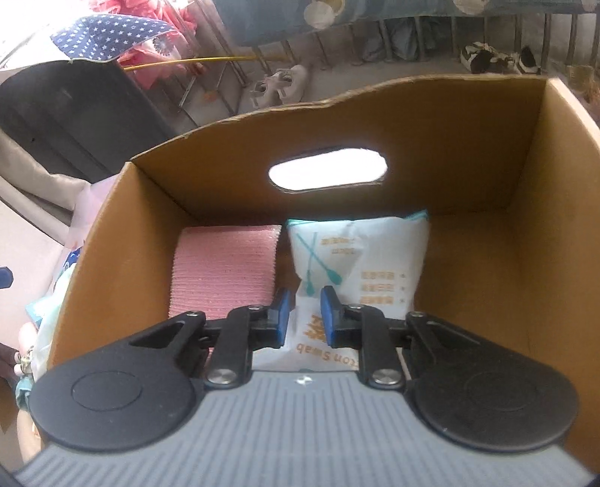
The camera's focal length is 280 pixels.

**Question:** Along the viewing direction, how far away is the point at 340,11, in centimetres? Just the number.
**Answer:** 76.6

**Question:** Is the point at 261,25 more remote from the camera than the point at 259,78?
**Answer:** no

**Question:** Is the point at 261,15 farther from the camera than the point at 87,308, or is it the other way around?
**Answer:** point at 261,15

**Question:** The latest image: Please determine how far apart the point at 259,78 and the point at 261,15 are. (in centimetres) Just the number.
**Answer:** 38.3

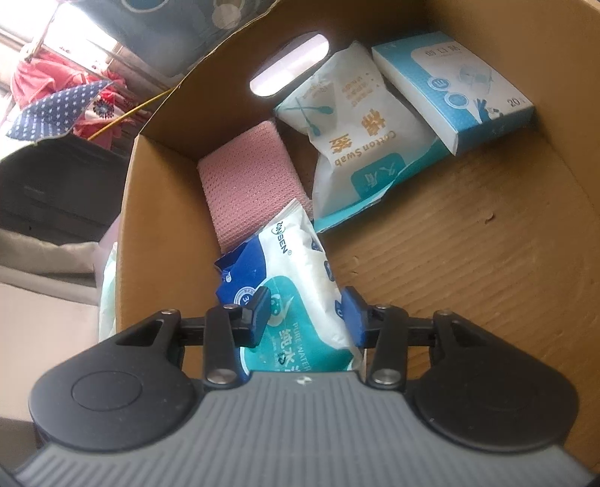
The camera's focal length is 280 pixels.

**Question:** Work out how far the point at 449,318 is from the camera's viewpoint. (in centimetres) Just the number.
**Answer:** 8.1

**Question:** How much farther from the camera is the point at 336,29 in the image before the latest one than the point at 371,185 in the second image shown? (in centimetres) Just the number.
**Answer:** 71.8

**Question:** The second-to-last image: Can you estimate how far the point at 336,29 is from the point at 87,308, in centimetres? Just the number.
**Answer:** 120.0

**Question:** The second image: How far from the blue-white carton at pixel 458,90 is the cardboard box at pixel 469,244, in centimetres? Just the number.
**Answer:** 9.6

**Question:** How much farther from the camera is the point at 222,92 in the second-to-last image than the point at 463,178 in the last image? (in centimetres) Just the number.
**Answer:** 105.4

